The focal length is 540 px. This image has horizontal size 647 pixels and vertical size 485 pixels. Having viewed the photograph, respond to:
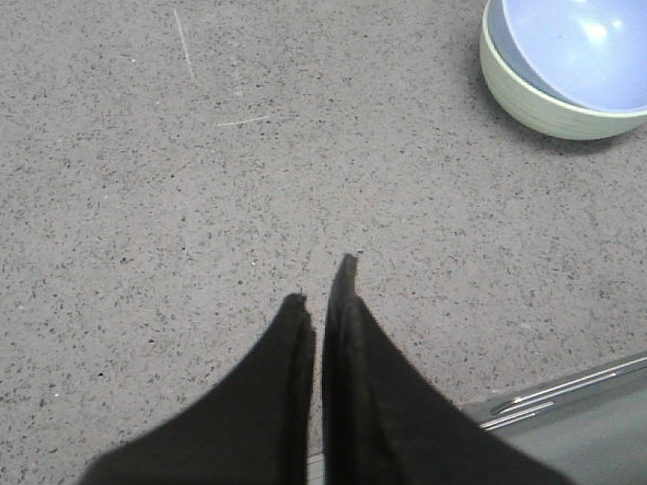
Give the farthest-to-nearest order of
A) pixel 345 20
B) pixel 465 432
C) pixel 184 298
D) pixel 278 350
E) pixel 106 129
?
pixel 345 20 → pixel 106 129 → pixel 184 298 → pixel 278 350 → pixel 465 432

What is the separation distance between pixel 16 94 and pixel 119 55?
73 mm

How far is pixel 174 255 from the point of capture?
0.317 meters

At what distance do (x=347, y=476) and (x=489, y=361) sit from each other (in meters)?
0.238

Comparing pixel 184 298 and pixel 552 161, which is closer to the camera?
pixel 184 298

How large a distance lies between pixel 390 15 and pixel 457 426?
1.334 feet

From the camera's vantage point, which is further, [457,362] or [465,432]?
[457,362]

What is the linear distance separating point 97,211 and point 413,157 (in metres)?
0.202

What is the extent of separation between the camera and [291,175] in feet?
1.137

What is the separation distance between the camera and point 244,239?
1.063 feet

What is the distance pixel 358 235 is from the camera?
1.080 feet

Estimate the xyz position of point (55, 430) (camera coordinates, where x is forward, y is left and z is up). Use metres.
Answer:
(0.272, 0.130, -0.091)

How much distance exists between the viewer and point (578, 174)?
0.360 meters

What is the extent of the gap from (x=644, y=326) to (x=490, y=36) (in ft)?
0.642

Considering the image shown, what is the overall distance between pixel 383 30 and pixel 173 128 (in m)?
0.180

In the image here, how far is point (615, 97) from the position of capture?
1.141 ft

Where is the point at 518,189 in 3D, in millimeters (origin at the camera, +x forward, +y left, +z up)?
(351, -127, 34)

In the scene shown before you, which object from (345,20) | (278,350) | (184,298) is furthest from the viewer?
(345,20)

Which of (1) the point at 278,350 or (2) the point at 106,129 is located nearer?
(1) the point at 278,350

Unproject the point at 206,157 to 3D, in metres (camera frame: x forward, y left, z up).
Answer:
(0.350, 0.076, 0.056)

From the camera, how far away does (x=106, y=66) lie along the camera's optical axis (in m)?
0.380

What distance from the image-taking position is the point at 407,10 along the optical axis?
0.424 meters

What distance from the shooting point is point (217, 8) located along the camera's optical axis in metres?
0.413
